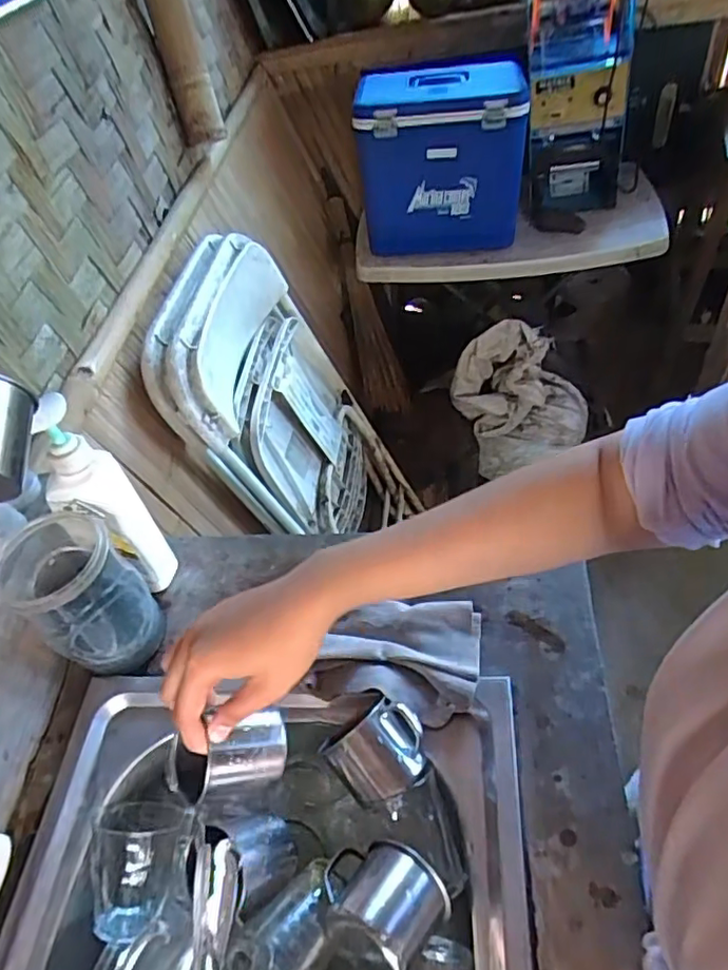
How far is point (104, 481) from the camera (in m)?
0.573
